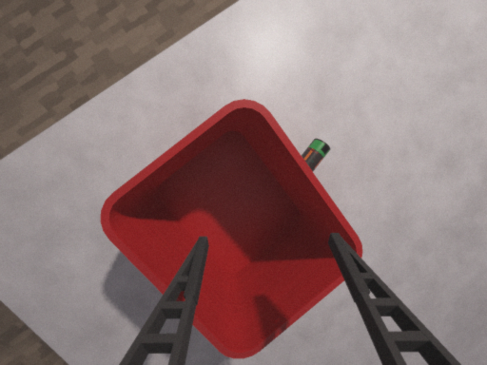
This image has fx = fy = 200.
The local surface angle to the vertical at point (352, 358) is 90 degrees.
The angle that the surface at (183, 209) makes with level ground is 0 degrees.
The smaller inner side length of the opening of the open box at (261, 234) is 5.4 in.
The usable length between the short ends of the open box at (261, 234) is 6.3 in.
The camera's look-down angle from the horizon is 80 degrees.
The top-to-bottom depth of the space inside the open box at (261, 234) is 4.7 in.
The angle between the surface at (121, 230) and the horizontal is 90 degrees.
